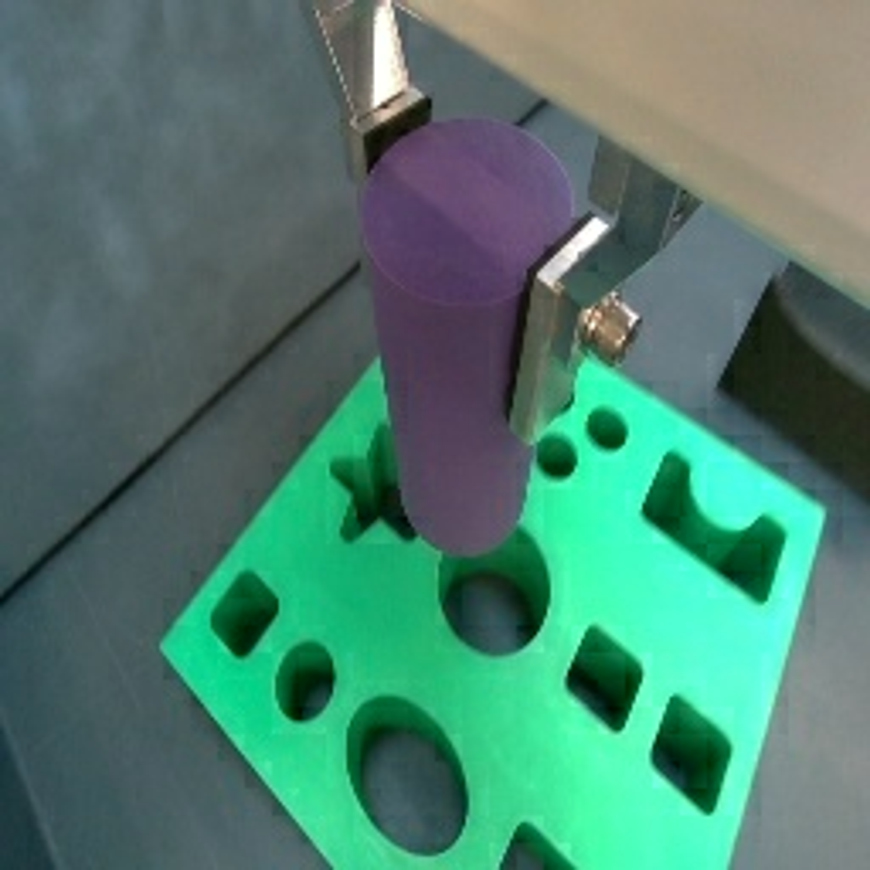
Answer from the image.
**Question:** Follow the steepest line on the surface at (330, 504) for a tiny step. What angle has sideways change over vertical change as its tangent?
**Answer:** 89°

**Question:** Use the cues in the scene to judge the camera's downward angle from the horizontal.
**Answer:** 55°

